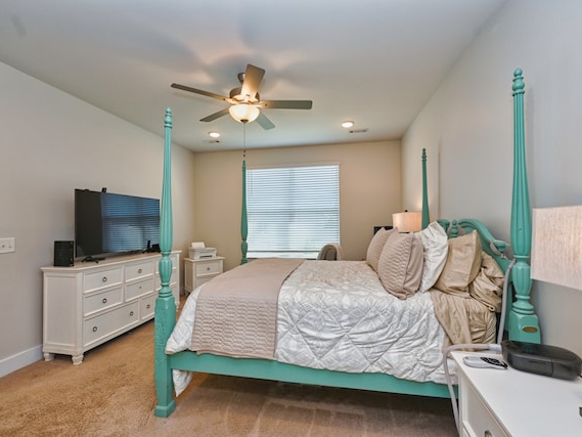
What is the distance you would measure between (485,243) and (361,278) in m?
0.82

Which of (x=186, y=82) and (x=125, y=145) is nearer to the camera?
(x=186, y=82)

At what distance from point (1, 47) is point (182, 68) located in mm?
1279

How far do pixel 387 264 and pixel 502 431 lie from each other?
3.47ft

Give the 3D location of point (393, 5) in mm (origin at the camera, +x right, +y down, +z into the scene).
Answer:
(612, -1272, 1645)

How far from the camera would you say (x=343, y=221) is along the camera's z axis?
4622 millimetres

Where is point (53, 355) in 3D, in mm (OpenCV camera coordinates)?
(-2175, 1256, 2523)

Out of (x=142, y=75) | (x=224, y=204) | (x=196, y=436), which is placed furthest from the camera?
(x=224, y=204)

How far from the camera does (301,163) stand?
475 cm

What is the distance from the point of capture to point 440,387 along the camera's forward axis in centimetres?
151

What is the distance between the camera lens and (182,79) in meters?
2.47

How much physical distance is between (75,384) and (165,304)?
3.88 ft

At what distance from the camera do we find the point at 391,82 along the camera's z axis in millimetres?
2582

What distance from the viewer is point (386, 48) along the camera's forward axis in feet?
6.77

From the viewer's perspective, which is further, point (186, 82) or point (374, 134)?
point (374, 134)

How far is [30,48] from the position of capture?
2.05 m

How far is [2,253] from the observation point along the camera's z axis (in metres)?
2.26

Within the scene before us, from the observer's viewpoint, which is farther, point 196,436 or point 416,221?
point 416,221

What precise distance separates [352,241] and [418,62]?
113 inches

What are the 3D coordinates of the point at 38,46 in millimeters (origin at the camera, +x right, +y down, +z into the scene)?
(-1859, -1267, 2024)

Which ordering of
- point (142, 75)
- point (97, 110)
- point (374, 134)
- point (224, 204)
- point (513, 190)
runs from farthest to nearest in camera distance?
point (224, 204) > point (374, 134) > point (97, 110) > point (142, 75) > point (513, 190)

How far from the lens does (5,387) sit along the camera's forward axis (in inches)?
81.2

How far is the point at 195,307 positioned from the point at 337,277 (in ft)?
3.37
